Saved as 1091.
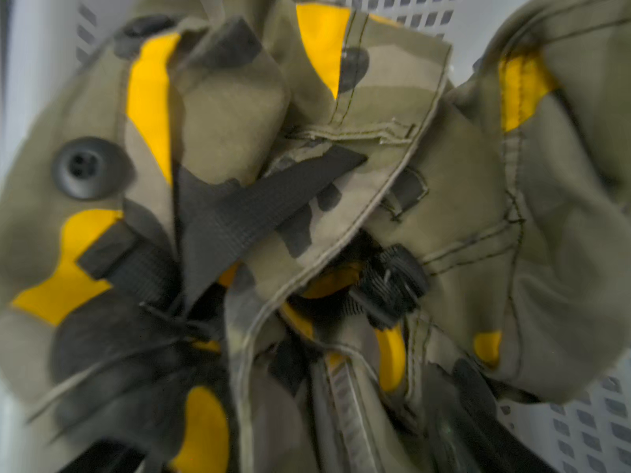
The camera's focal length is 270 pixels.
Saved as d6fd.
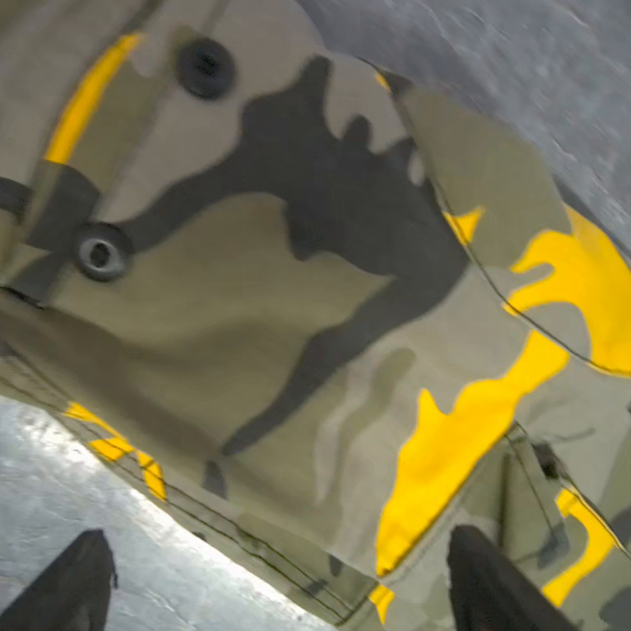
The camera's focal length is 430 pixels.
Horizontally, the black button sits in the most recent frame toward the left.
